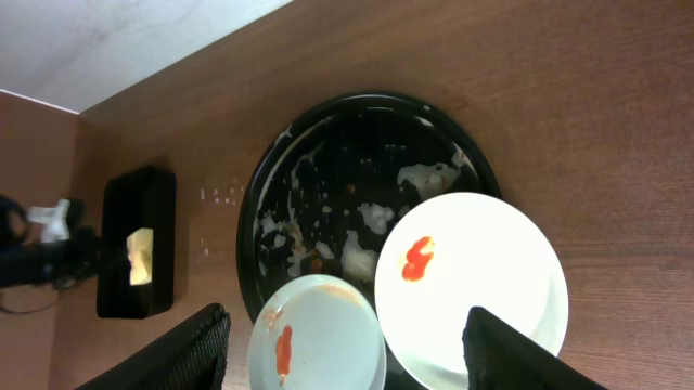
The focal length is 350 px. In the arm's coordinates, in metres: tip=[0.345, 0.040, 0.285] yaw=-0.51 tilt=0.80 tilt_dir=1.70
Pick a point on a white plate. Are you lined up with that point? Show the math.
White plate: pixel (476, 287)
Spot straight below the gripper: (499, 279)
Error right in the image ≈ -0.022 m
Error up in the image ≈ -0.009 m
Image right, in the arm's axes = (cos(yaw), sin(yaw)) = (cos(-0.51), sin(-0.51)) = (0.873, -0.488)
Image up, in the arm's axes = (-sin(yaw), cos(yaw)) = (0.488, 0.873)
Move = error right * image right + error up * image up = -0.022 * (0.873, -0.488) + (-0.009) * (0.488, 0.873) = (-0.024, 0.003) m
Target = tip + move = (0.345, 0.040) + (-0.024, 0.003) = (0.321, 0.043) m
Length of the move = sqrt((-0.024)^2 + 0.003^2) = 0.024 m
Lined up (within 0.02 m)? 0.024 >= 0.02, so no
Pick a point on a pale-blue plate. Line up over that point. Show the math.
Pale-blue plate: pixel (320, 341)
Spot straight below the gripper: (499, 279)
Error right in the image ≈ -0.208 m
Error up in the image ≈ -0.082 m
Image right, in the arm's axes = (cos(yaw), sin(yaw)) = (cos(-0.51), sin(-0.51)) = (0.873, -0.488)
Image up, in the arm's axes = (-sin(yaw), cos(yaw)) = (0.488, 0.873)
Move = error right * image right + error up * image up = -0.208 * (0.873, -0.488) + (-0.082) * (0.488, 0.873) = (-0.222, 0.030) m
Target = tip + move = (0.345, 0.040) + (-0.222, 0.030) = (0.123, 0.070) m
Length of the move = sqrt((-0.222)^2 + 0.030^2) = 0.224 m
Already lined up (within 0.02 m)? 0.224 >= 0.02, so no
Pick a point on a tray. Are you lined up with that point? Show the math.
Tray: pixel (255, 217)
Spot straight below the gripper: (499, 279)
Error right in the image ≈ -0.334 m
Error up in the image ≈ 0.078 m
Image right, in the arm's axes = (cos(yaw), sin(yaw)) = (cos(-0.51), sin(-0.51)) = (0.873, -0.488)
Image up, in the arm's axes = (-sin(yaw), cos(yaw)) = (0.488, 0.873)
Move = error right * image right + error up * image up = -0.334 * (0.873, -0.488) + 0.078 * (0.488, 0.873) = (-0.254, 0.231) m
Target = tip + move = (0.345, 0.040) + (-0.254, 0.231) = (0.091, 0.271) m
Length of the move = sqrt((-0.254)^2 + 0.231^2) = 0.343 m
Lined up (within 0.02 m)? 0.343 >= 0.02, so no
